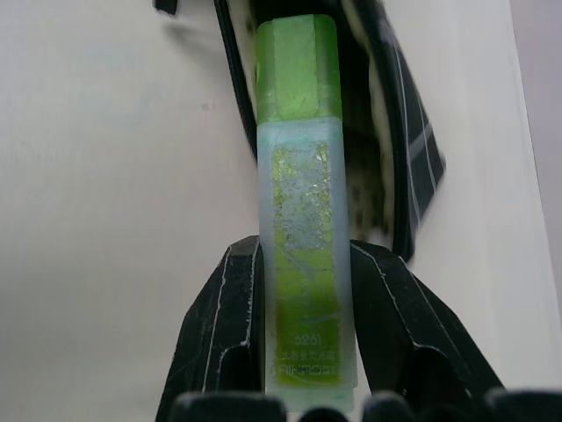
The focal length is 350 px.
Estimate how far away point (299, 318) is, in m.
0.09
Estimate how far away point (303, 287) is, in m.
0.09
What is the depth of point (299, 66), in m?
0.10
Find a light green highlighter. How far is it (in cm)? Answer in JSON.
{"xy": [311, 367], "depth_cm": 8.5}
